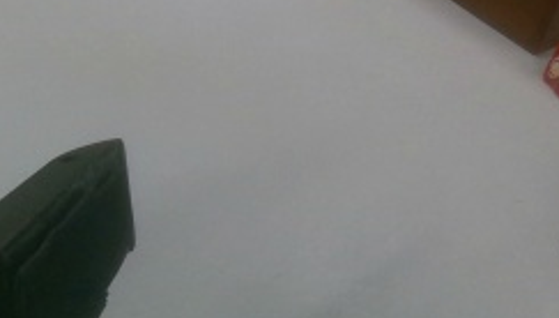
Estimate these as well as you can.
- what depth is pixel (159,19) at
I need it in centimetres.
= 26.7
- Pixel (159,19) and pixel (392,148): distance in centimetres?
= 14.4
- How much distance lies between pixel (412,141) and pixel (1,194), point to point in centimetres?
= 16.3
- How far does the camera sit from pixel (1,194) in centimetres?
= 18.9
- Camera-to-pixel (178,77) range in centimetres?
= 23.6
